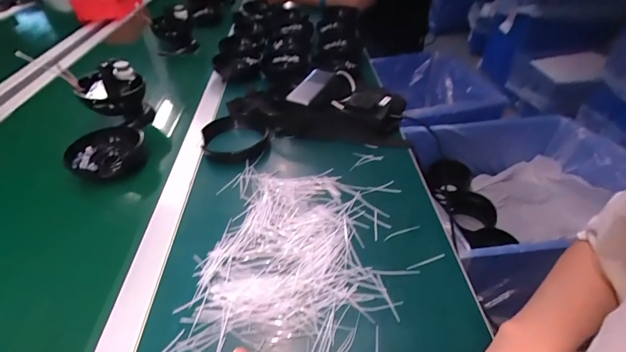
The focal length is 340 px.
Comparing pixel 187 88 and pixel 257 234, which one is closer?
pixel 257 234

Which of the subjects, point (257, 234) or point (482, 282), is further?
point (482, 282)

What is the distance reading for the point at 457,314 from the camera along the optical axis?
1.103 ft

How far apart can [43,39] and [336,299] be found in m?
1.958

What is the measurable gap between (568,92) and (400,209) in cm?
146.5

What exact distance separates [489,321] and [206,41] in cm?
97.6

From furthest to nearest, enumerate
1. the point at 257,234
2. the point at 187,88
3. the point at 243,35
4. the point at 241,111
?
the point at 187,88 > the point at 243,35 > the point at 241,111 > the point at 257,234

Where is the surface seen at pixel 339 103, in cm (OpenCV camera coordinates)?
(5.0, -13.6, 63.0)

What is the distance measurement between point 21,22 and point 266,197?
174.7cm

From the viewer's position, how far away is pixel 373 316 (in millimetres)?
346

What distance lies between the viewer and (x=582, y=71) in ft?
4.711

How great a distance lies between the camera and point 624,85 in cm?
122.5

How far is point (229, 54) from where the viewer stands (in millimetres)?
865

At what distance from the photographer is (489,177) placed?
3.189 feet

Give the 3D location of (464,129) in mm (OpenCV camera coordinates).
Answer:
(412, -128, 913)

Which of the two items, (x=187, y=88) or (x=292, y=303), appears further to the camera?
(x=187, y=88)

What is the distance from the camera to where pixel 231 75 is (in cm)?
76.6

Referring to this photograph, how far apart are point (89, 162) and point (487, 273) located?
699 mm

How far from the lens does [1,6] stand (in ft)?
4.517

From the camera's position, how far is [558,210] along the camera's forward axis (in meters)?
0.900

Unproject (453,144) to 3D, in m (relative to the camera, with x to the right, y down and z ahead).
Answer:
(0.391, -0.087, 0.932)

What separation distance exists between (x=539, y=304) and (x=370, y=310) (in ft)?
0.507

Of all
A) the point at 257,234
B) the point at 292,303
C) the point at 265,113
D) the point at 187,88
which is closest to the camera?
the point at 292,303
